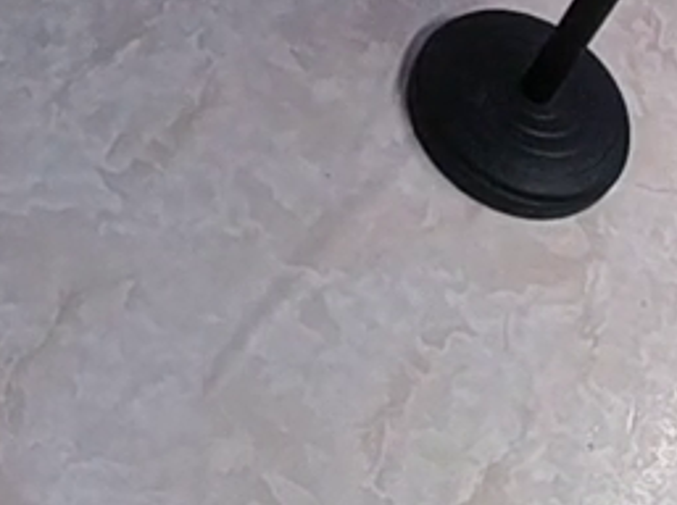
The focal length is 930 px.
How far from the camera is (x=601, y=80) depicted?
44.9 centimetres

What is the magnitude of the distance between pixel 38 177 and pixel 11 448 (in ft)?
0.374

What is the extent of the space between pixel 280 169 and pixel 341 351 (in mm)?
84

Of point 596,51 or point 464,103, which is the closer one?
point 464,103

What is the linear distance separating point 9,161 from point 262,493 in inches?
6.67

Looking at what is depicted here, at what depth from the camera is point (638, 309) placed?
41.1 cm

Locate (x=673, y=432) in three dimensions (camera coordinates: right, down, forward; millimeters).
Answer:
(147, 80, 387)

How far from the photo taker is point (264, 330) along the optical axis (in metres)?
0.364

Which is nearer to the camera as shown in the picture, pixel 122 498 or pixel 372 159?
pixel 122 498

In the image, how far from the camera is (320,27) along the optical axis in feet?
1.437

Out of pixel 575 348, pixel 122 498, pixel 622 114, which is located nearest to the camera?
pixel 122 498

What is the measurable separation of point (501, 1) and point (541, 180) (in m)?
0.120

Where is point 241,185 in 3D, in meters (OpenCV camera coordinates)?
(-0.041, -0.028, 0.389)

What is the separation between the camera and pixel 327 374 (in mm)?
362

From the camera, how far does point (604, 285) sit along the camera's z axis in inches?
16.21

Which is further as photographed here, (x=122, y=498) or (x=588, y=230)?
(x=588, y=230)

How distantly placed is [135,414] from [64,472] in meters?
0.035

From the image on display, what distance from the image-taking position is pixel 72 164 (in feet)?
1.230

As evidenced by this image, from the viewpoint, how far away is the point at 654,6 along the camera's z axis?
0.505 m

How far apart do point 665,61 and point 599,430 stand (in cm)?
21.9

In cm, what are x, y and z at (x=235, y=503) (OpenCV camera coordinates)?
(-3.6, 9.2, 33.2)

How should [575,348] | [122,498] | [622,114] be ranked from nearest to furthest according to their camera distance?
1. [122,498]
2. [575,348]
3. [622,114]

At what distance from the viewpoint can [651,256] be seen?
1.395 feet
